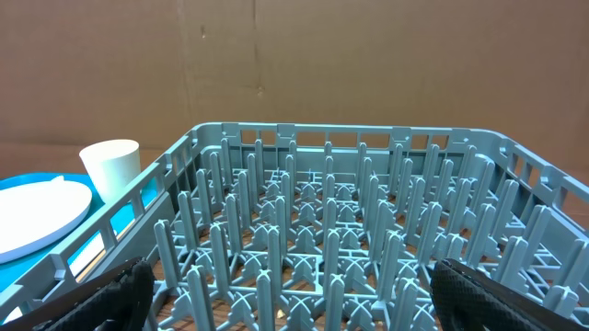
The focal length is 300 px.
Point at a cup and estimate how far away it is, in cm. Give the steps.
Location: (109, 157)
Endpoints: (91, 178), (138, 156)
Size in pixels = sqrt((138 - 91)^2 + (178 - 156)^2) = 52 px
Actual size ≈ 7.2 cm
Distance from the camera = focal length * actual size / size in pixels = 300 * 7.2 / 52 = 41.5 cm
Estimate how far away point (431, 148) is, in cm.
47.9
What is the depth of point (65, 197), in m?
0.445
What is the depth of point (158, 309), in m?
0.292
